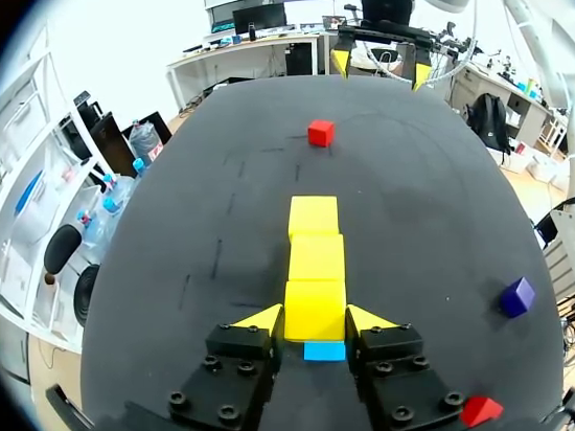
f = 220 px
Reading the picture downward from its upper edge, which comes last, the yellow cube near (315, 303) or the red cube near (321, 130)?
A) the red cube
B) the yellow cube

B)

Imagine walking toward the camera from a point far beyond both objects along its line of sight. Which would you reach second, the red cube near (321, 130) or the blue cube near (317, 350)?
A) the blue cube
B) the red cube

A)

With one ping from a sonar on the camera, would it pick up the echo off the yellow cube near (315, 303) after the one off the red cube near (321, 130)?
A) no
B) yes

A)

